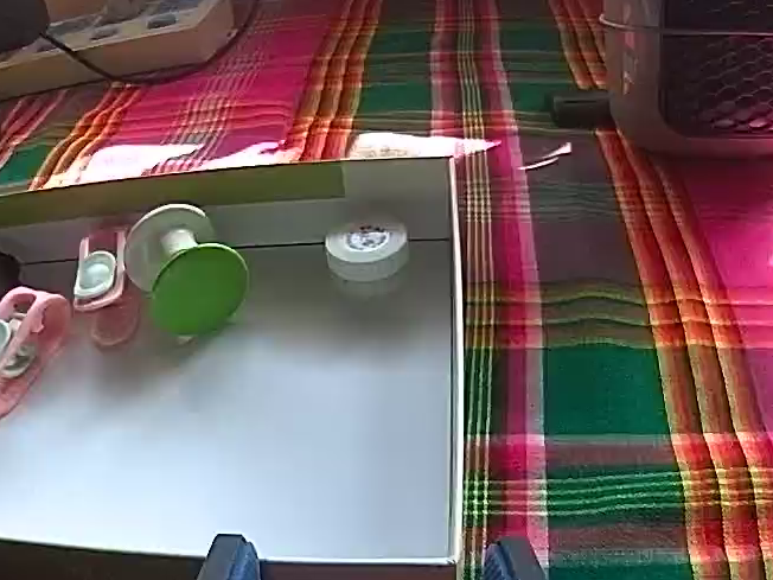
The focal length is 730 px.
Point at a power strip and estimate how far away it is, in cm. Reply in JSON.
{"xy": [180, 30], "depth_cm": 39.7}
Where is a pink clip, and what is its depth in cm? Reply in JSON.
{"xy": [10, 351], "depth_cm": 21.9}
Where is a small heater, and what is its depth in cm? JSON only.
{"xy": [734, 30], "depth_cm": 23.4}
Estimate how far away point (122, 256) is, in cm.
24.1
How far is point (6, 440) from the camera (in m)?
0.217
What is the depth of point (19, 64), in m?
0.415
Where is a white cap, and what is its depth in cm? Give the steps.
Position in the image: (365, 249)
Edge pixels: (326, 249), (407, 249)
Apparent size = 407 − 326 = 81 px
Physical size ≈ 2.6 cm
Distance = focal length × physical size / apparent size = 730 × 2.6 / 81 = 23.4 cm
